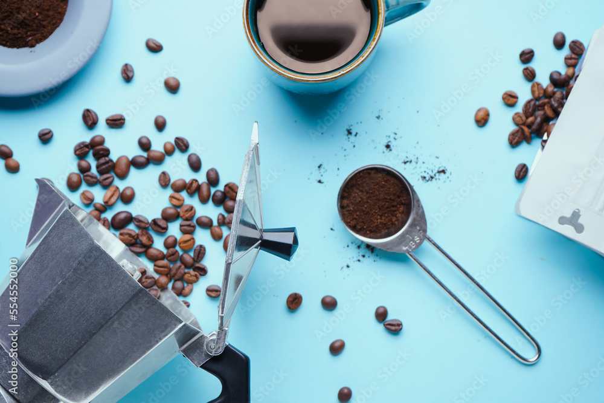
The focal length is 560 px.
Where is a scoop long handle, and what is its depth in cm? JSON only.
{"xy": [473, 314], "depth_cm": 34.6}
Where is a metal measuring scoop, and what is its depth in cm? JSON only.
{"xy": [414, 239], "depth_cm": 34.5}
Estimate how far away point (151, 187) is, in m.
0.354
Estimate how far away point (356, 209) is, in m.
0.344
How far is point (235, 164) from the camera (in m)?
0.357
